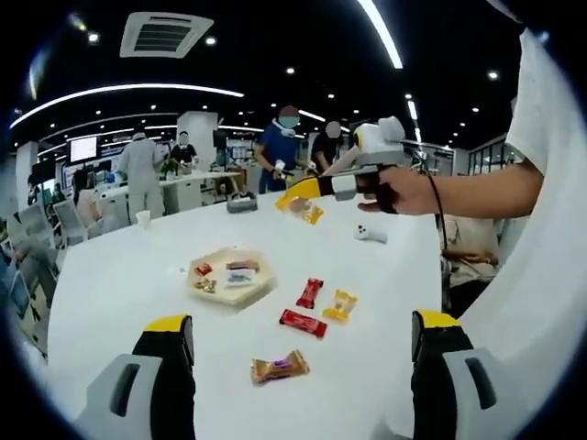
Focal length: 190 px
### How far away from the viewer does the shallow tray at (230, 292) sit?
Around 0.367 m

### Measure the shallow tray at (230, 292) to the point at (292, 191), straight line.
Around 0.247 m

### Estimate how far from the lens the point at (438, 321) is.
Around 0.075 m

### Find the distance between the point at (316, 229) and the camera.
Around 0.785 m

